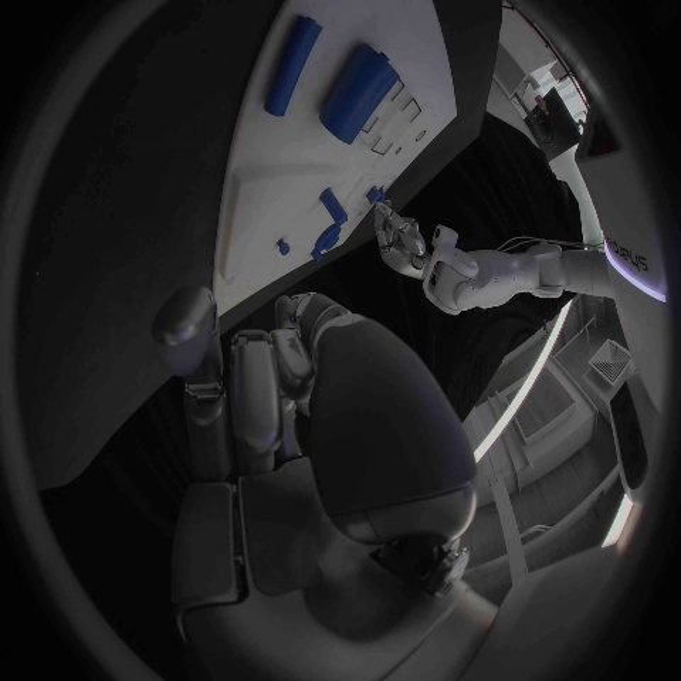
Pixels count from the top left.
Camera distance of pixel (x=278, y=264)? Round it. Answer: 12 inches
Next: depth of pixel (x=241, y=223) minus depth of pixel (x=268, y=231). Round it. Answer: -2 inches
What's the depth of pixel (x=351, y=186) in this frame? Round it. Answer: 10 inches
